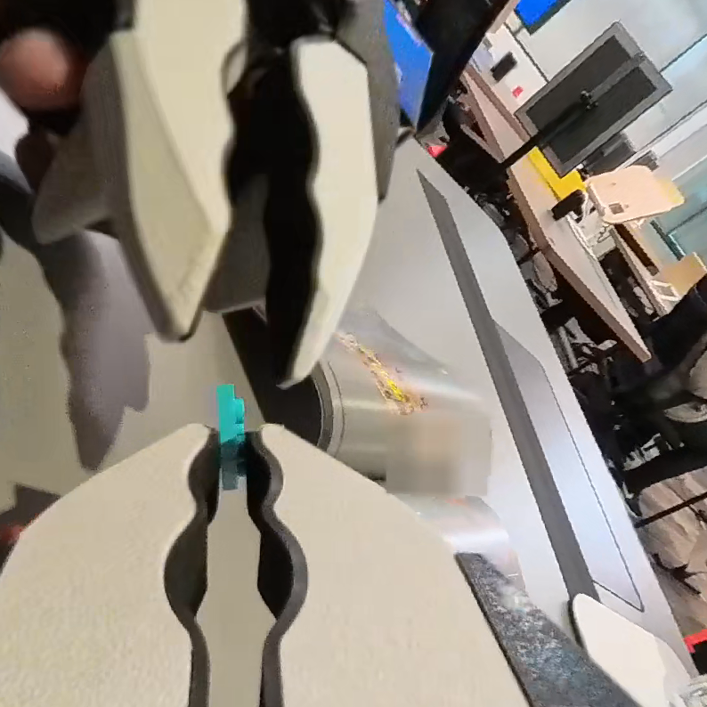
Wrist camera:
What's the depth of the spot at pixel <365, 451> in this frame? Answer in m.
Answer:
0.286 m
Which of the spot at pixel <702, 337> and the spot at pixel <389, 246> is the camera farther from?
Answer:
The spot at pixel <702, 337>
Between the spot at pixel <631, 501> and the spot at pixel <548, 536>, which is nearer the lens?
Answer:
The spot at pixel <548, 536>
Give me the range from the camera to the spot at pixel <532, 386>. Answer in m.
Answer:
0.634 m
